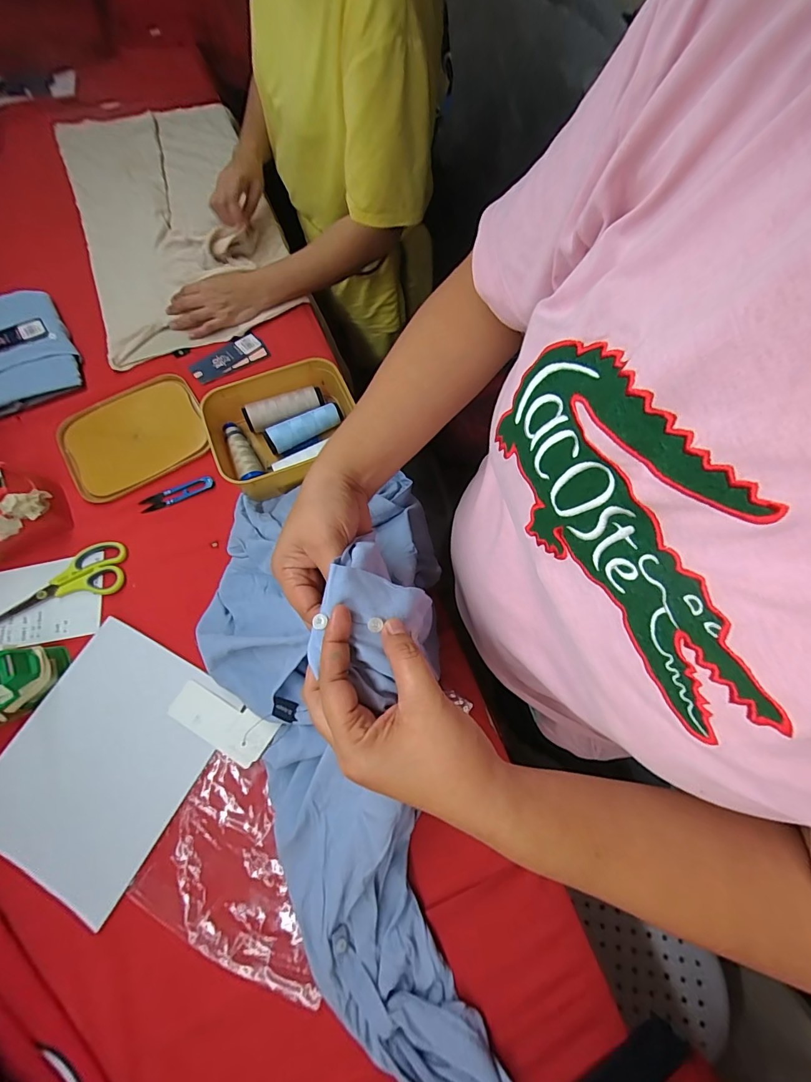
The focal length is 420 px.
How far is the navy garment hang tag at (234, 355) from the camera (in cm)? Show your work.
Opposite edges: (192, 375), (263, 343)
Real span ~ 12.5 cm
Span in pixels = sqrt((263 - 192)**2 + (375 - 343)**2) = 78 px
Distance = focal length * real span / span in pixels = 420 * 12.5 / 78 = 67.3 cm
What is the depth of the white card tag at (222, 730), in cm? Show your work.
Opposite edges: (177, 694), (265, 750)
Real span ~ 12.2 cm
Span in pixels = sqrt((265 - 177)**2 + (750 - 694)**2) = 104 px
Distance = focal length * real span / span in pixels = 420 * 12.2 / 104 = 49.3 cm
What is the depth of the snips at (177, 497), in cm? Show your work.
Opposite edges: (141, 507), (214, 481)
Real span ~ 11.0 cm
Span in pixels = sqrt((214 - 141)**2 + (507 - 481)**2) = 77 px
Distance = focal length * real span / span in pixels = 420 * 11.0 / 77 = 60.0 cm
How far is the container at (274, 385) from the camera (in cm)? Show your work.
Opposite edges: (210, 450), (354, 402)
Real span ~ 21.4 cm
Span in pixels = sqrt((354 - 210)**2 + (450 - 402)**2) = 152 px
Distance = focal length * real span / span in pixels = 420 * 21.4 / 152 = 59.1 cm
